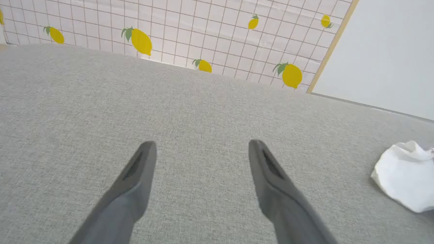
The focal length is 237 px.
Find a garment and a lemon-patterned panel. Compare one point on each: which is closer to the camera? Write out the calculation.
Garment: at (430, 188), depth ≈ 24.9 cm
Lemon-patterned panel: at (174, 14), depth ≈ 82.0 cm
Depths: 24.9 < 82.0
Closer: garment
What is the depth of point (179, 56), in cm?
90.9
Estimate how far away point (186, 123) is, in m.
0.27
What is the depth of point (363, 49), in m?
0.98
